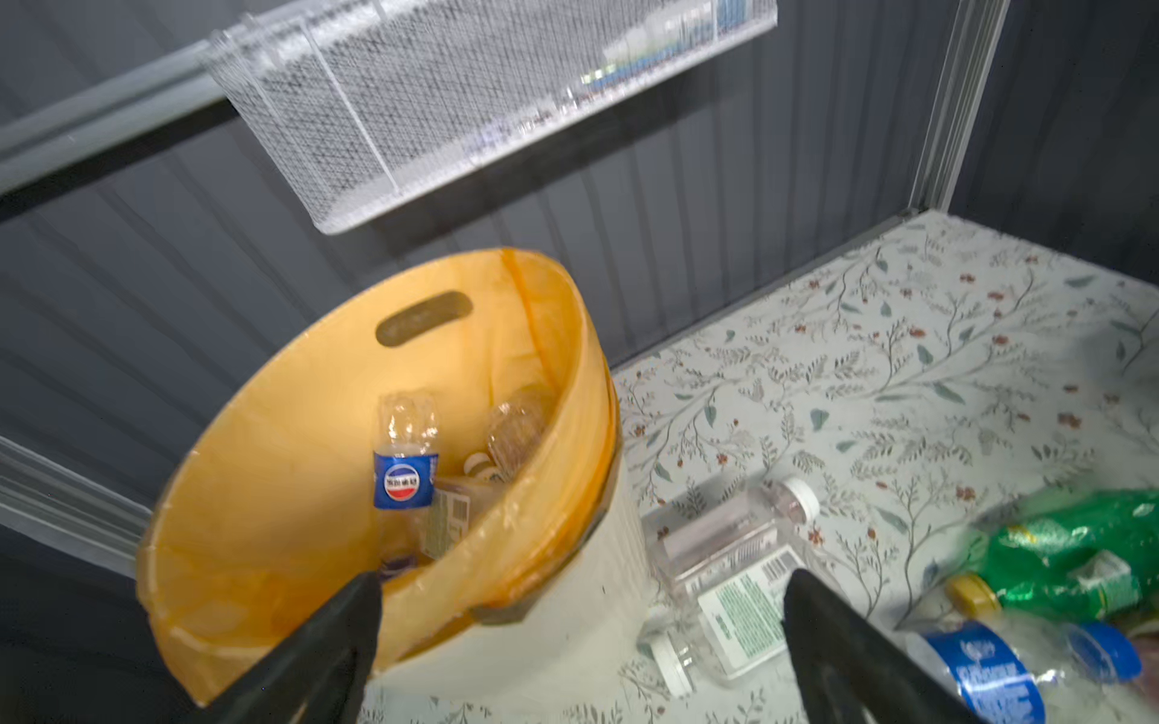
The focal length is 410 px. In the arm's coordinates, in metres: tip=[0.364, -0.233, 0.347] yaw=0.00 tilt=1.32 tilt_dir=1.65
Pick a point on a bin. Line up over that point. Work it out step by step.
Bin: pixel (251, 501)
Spot straight below the gripper: below the picture
Offset right in the picture ≈ -0.253 m
Offset up in the picture ≈ 0.107 m
Picture right, in the arm's axes = (cos(yaw), sin(yaw)) = (cos(0.00), sin(0.00)) = (1.000, 0.000)
Picture up, in the arm's axes = (-sin(yaw), cos(yaw)) = (0.000, 1.000)
Move = offset right × picture right + offset up × picture up = -0.253 × (1.000, 0.000) + 0.107 × (0.000, 1.000) = (-0.253, 0.107) m
Goal = tip + move = (0.364, -0.233) + (-0.253, 0.107) = (0.111, -0.126) m
Distance to move = √((-0.253)² + 0.107²) = 0.275 m
Lined up before moving (within 0.02 m)? 0.275 ≥ 0.02, so no
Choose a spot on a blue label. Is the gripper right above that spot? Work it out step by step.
Blue label: pixel (405, 463)
Spot straight below the gripper: below the picture
Offset right in the picture ≈ -0.189 m
Offset up in the picture ≈ 0.159 m
Picture right, in the arm's axes = (cos(yaw), sin(yaw)) = (cos(0.00), sin(0.00)) = (1.000, 0.000)
Picture up, in the arm's axes = (-sin(yaw), cos(yaw)) = (0.000, 1.000)
Move = offset right × picture right + offset up × picture up = -0.189 × (1.000, 0.000) + 0.159 × (0.000, 1.000) = (-0.189, 0.159) m
Goal = tip + move = (0.364, -0.233) + (-0.189, 0.159) = (0.175, -0.074) m
Distance to move = √((-0.189)² + 0.159²) = 0.247 m
Lined up (within 0.02 m)? 0.247 ≥ 0.02, so no
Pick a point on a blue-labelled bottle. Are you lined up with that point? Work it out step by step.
Blue-labelled bottle: pixel (984, 670)
Spot straight below the gripper: below the picture
Offset right in the picture ≈ 0.185 m
Offset up in the picture ≈ 0.031 m
Picture right, in the arm's axes = (cos(yaw), sin(yaw)) = (cos(0.00), sin(0.00)) = (1.000, 0.000)
Picture up, in the arm's axes = (-sin(yaw), cos(yaw)) = (0.000, 1.000)
Move = offset right × picture right + offset up × picture up = 0.185 × (1.000, 0.000) + 0.031 × (0.000, 1.000) = (0.185, 0.031) m
Goal = tip + move = (0.364, -0.233) + (0.185, 0.031) = (0.549, -0.202) m
Distance to move = √(0.185² + 0.031²) = 0.188 m
Lined up (within 0.02 m)? 0.188 ≥ 0.02, so no
